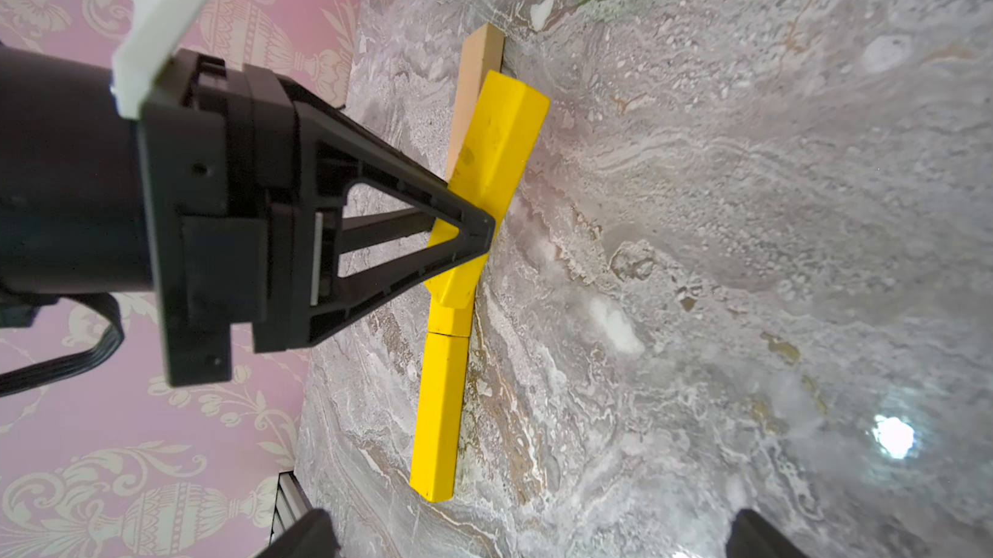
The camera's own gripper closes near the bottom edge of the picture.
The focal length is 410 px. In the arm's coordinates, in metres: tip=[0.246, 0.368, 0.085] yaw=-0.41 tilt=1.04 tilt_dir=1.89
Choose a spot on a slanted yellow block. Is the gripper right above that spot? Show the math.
Slanted yellow block: pixel (511, 110)
Where the gripper would land: (687, 493)
Gap right in the picture ≈ -0.026 m
Gap up in the picture ≈ 0.128 m
Picture right, in the arm's axes = (cos(yaw), sin(yaw)) = (cos(-0.41), sin(-0.41)) = (0.917, -0.399)
Picture up, in the arm's axes = (-sin(yaw), cos(yaw)) = (0.399, 0.917)
Move = gap right * picture right + gap up * picture up = -0.026 * (0.917, -0.399) + 0.128 * (0.399, 0.917) = (0.027, 0.128) m
Goal = tip + move = (0.246, 0.368) + (0.027, 0.128) = (0.273, 0.496) m
Distance to move = sqrt(0.027^2 + 0.128^2) = 0.131 m
Lined up (within 0.02 m)? 0.131 >= 0.02, so no
